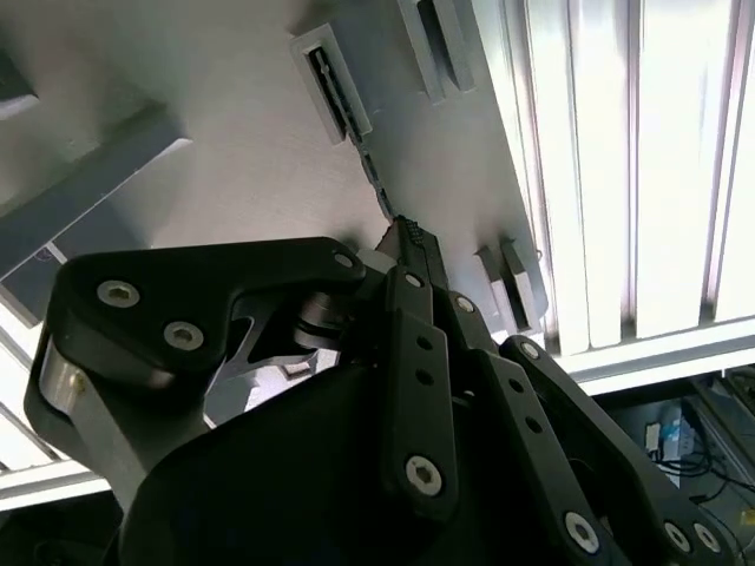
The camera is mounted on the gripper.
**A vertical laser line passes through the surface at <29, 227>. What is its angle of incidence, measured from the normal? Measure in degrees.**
88°.

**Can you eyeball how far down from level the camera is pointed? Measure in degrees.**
56°.

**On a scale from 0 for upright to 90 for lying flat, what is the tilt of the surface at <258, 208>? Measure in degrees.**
90°.

